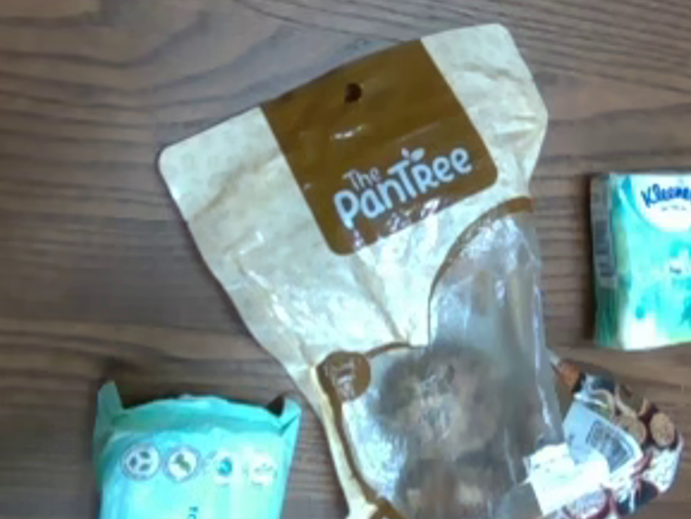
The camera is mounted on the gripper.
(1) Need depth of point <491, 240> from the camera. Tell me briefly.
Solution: Roughly 0.294 m from the viewpoint.
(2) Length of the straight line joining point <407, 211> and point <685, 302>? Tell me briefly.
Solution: Around 0.130 m.
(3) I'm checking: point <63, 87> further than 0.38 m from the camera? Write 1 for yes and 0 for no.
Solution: 0
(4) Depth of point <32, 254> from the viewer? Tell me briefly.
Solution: Roughly 0.295 m.
